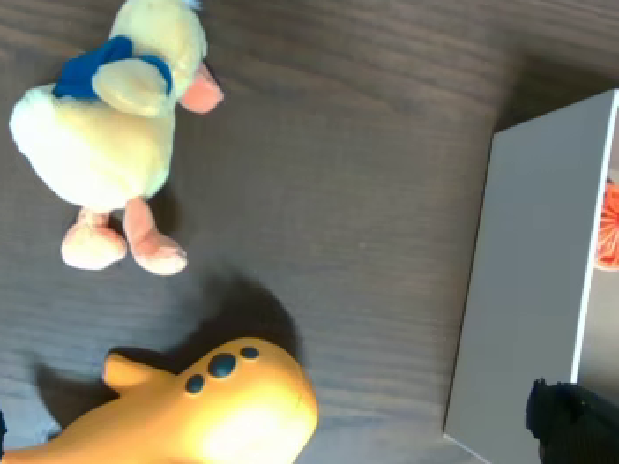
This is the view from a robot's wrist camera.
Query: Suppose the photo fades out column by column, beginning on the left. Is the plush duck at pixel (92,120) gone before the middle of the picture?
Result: yes
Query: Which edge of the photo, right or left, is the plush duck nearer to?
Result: left
